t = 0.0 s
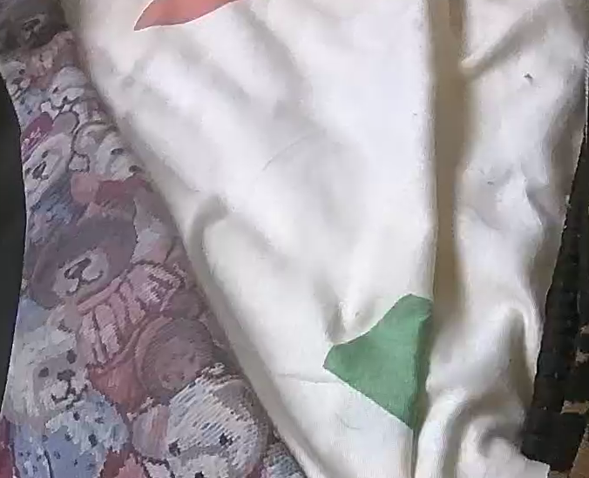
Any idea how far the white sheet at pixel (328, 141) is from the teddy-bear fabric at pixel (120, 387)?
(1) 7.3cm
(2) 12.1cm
(2)

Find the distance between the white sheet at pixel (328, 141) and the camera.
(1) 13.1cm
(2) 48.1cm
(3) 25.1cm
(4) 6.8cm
(3)

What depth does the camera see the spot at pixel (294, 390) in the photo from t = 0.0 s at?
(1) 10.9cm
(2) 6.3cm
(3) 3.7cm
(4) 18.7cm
(4)

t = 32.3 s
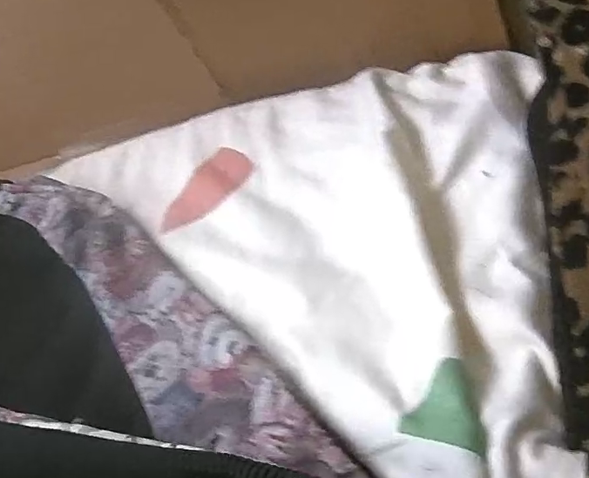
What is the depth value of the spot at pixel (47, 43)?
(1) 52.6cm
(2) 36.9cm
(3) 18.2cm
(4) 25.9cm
(1)

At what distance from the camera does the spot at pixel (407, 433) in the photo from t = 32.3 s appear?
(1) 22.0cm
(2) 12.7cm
(1)

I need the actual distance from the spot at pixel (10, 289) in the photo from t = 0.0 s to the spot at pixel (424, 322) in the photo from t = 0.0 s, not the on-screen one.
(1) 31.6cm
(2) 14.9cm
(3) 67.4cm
(2)

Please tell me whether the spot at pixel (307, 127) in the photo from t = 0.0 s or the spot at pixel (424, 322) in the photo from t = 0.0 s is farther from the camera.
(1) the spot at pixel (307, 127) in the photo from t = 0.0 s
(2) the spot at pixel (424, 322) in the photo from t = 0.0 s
(1)

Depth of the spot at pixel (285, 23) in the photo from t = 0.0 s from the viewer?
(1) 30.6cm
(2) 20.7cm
(1)

